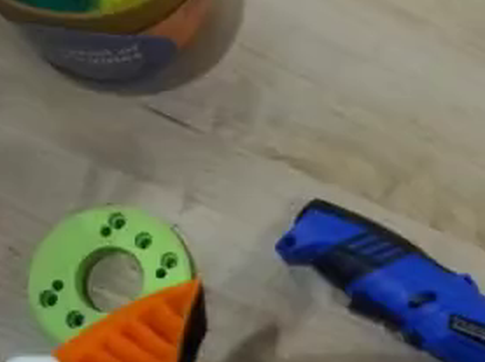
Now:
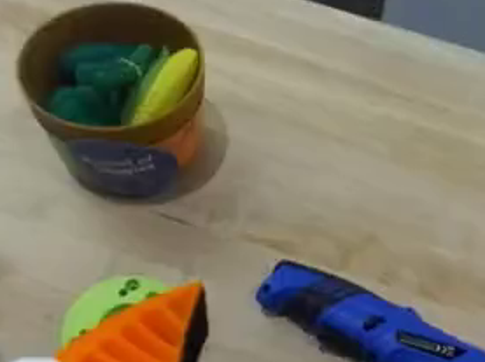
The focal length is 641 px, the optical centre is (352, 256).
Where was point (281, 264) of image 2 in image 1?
[309, 208]
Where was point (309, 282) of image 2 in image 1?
[343, 237]
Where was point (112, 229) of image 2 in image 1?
[90, 131]
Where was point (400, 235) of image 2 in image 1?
[460, 160]
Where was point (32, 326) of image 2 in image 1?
out of view
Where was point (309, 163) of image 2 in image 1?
[351, 46]
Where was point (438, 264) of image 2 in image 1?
out of view
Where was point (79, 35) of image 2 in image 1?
out of view
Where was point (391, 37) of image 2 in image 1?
out of view
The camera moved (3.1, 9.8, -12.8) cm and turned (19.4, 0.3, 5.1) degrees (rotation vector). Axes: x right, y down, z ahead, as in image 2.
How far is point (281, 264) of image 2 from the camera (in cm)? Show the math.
Same point in image 1: (309, 208)
Lens distortion: small
With the camera's turn undone = (309, 208) rotated by (-19.4, -0.3, -5.1) degrees = (310, 433)
Disparity in y = 433 - 264 = 169 px
Pixels from centre = 433 - 256 = 177 px
Depth = (focal length · move down - pixels from centre · move ahead) / disparity = (641 · 9.8 - 177 · (-12.8)) / 169 = (6281.8 - (-2265.6)) / 169 = 8547.4 / 169 = 50.6 cm
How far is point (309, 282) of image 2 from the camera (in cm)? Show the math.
Same point in image 1: (343, 237)
Lens distortion: small
With the camera's turn undone = (343, 237) rotated by (-19.4, -0.3, -5.1) degrees = (347, 461)
Disparity in y = 461 - 282 = 179 px
Pixels from centre = 461 - 256 = 205 px
Depth = (focal length · move down - pixels from centre · move ahead) / disparity = (641 · 9.8 - 205 · (-12.8)) / 179 = (6281.8 - (-2624)) / 179 = 8905.8 / 179 = 49.8 cm
